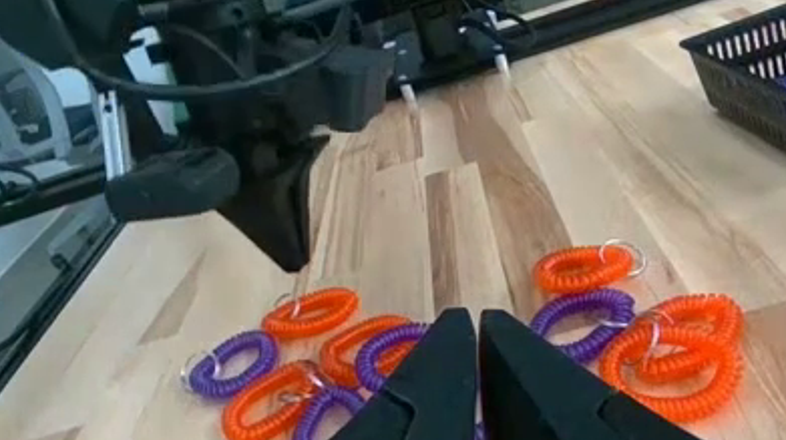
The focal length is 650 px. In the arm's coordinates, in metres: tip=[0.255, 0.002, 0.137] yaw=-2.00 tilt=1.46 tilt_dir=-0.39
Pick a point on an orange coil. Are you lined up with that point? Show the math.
Orange coil: pixel (304, 318)
Spot straight below the gripper: below the picture
Error right in the picture ≈ -0.132 m
Error up in the picture ≈ 0.248 m
Picture right, in the arm's axes = (cos(yaw), sin(yaw)) = (cos(-2.00), sin(-2.00)) = (-0.416, -0.909)
Picture up, in the arm's axes = (-sin(yaw), cos(yaw)) = (0.909, -0.416)
Move = error right * picture right + error up * picture up = -0.132 * (-0.416, -0.909) + 0.248 * (0.909, -0.416) = (0.280, 0.017) m
Target = tip + move = (0.255, 0.002) + (0.280, 0.017) = (0.535, 0.019) m
Distance to move = sqrt(0.280^2 + 0.017^2) = 0.281 m
Lined up (within 0.02 m)? 0.281 >= 0.02, so no
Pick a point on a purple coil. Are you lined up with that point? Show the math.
Purple coil: pixel (216, 388)
Spot straight below the gripper: below the picture
Error right in the picture ≈ -0.177 m
Error up in the picture ≈ 0.196 m
Picture right, in the arm's axes = (cos(yaw), sin(yaw)) = (cos(-2.00), sin(-2.00)) = (-0.416, -0.909)
Picture up, in the arm's axes = (-sin(yaw), cos(yaw)) = (0.909, -0.416)
Move = error right * picture right + error up * picture up = -0.177 * (-0.416, -0.909) + 0.196 * (0.909, -0.416) = (0.252, 0.079) m
Target = tip + move = (0.255, 0.002) + (0.252, 0.079) = (0.507, 0.081) m
Distance to move = sqrt(0.252^2 + 0.079^2) = 0.264 m
Lined up (within 0.02 m)? 0.264 >= 0.02, so no
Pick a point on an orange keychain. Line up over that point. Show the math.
Orange keychain: pixel (292, 380)
Spot straight below the gripper: below the picture
Error right in the picture ≈ -0.130 m
Error up in the picture ≈ 0.191 m
Picture right, in the arm's axes = (cos(yaw), sin(yaw)) = (cos(-2.00), sin(-2.00)) = (-0.416, -0.909)
Picture up, in the arm's axes = (-sin(yaw), cos(yaw)) = (0.909, -0.416)
Move = error right * picture right + error up * picture up = -0.130 * (-0.416, -0.909) + 0.191 * (0.909, -0.416) = (0.228, 0.039) m
Target = tip + move = (0.255, 0.002) + (0.228, 0.039) = (0.483, 0.041) m
Distance to move = sqrt(0.228^2 + 0.039^2) = 0.231 m
Lined up already (within 0.02 m)? 0.231 >= 0.02, so no
